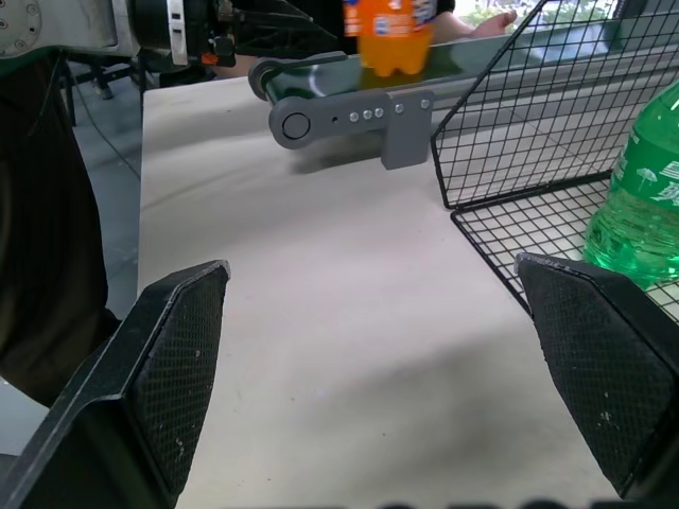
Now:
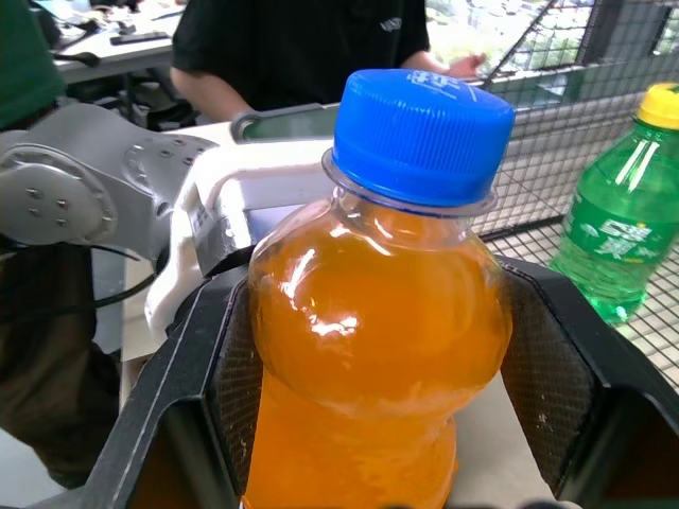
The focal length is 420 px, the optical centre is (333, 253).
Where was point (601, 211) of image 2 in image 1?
[662, 151]
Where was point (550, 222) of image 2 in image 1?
[588, 179]
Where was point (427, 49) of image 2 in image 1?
[451, 9]
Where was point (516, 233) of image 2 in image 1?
[552, 190]
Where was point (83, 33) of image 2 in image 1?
out of view
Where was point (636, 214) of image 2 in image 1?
out of view
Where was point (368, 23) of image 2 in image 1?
out of view
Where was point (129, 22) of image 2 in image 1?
out of view
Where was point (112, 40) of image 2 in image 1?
out of view
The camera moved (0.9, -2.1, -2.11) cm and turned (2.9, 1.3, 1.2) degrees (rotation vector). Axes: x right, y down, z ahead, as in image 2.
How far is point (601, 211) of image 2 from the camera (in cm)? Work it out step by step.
In image 1: (662, 151)
Lens distortion: small
With the camera's turn undone = (662, 151) rotated by (-2.9, -1.3, -1.2) degrees = (641, 168)
Disparity in y = 168 - 211 = -43 px
Pixels from centre = 168 - 253 = -85 px
Depth = (focal length * move down - pixels from centre * move ahead) / disparity = (420 * (-2.1) - (-85) * (-2.11)) / (-43) = (-882 - 179.35) / (-43) = -1061.35 / (-43) = 24.7 cm
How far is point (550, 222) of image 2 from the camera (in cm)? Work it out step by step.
In image 1: (588, 179)
Lens distortion: small
With the camera's turn undone = (588, 179) rotated by (-2.9, -1.3, -1.2) degrees = (572, 196)
Disparity in y = 196 - 222 = -26 px
Pixels from centre = 196 - 253 = -57 px
Depth = (focal length * move down - pixels from centre * move ahead) / disparity = (420 * (-2.1) - (-57) * (-2.11)) / (-26) = (-882 - 120.27) / (-26) = -1002.27 / (-26) = 38.5 cm
